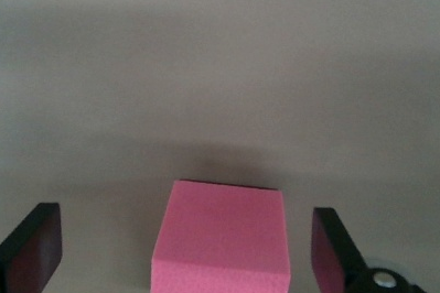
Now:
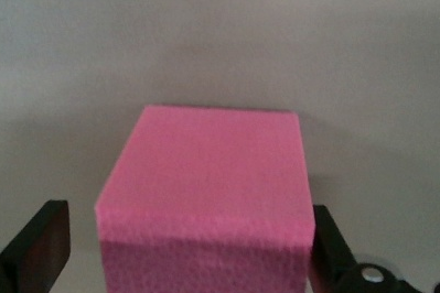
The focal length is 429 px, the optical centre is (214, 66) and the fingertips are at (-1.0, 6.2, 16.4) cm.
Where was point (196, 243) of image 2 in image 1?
[214, 289]
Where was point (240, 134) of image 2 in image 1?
[242, 207]
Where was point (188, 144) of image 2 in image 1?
[207, 215]
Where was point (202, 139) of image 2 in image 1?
[216, 211]
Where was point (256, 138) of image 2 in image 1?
[253, 209]
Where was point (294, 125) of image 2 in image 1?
[279, 200]
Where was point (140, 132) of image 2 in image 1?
[174, 202]
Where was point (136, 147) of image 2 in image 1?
[172, 216]
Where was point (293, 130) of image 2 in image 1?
[278, 205]
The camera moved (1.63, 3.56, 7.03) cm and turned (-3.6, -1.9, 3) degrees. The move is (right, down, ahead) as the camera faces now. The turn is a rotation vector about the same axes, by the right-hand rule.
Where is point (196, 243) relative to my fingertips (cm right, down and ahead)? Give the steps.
Match in image 1: (214, 289)
Lens distortion: small
Corrected for the turn = (214, 289) rotated by (3.6, 1.9, -3) degrees = (239, 255)
Disparity in x = 239 - 196 = 43 px
Pixels from centre = 239 - 214 = 25 px
Depth = (focal length * move right - pixels from centre * move ahead) / disparity = (429 * 1.63 - 25 * 7.03) / 43 = (699.27 - 175.75) / 43 = 523.52 / 43 = 12.2 cm
Right of the camera = (x - centre x) * depth / focal length = (196 - 214) * 12.2 / 429 = -0.5 cm
Down from the camera = (y - centre y) * depth / focal length = (243 - 66) * 12.2 / 429 = 5.0 cm
Offset = (right, down, depth) - fingertips = (-0.5, 5.0, 12.2) - (-1.0, 6.2, 16.4) = (0.5, -1.2, -4.2) cm
Between the fingers? maybe
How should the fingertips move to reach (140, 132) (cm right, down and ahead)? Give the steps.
Match in image 1: (174, 202)
Lens distortion: small
Corrected for the turn = (174, 202) rotated by (3.6, 1.9, -3) degrees = (195, 174)
Disparity in x = 195 - 140 = 55 px
Pixels from centre = 195 - 214 = -19 px
Depth = (focal length * move right - pixels from centre * move ahead) / disparity = (429 * 1.63 - (-19) * 7.03) / 55 = (699.27 - (-133.57)) / 55 = 832.84 / 55 = 15.1 cm
Right of the camera = (x - centre x) * depth / focal length = (140 - 214) * 15.1 / 429 = -2.6 cm
Down from the camera = (y - centre y) * depth / focal length = (132 - 66) * 15.1 / 429 = 2.3 cm
Offset = (right, down, depth) - fingertips = (-2.6, 2.3, 15.1) - (-1.0, 6.2, 16.4) = (-1.6, -3.9, -1.3) cm
Between the fingers? no
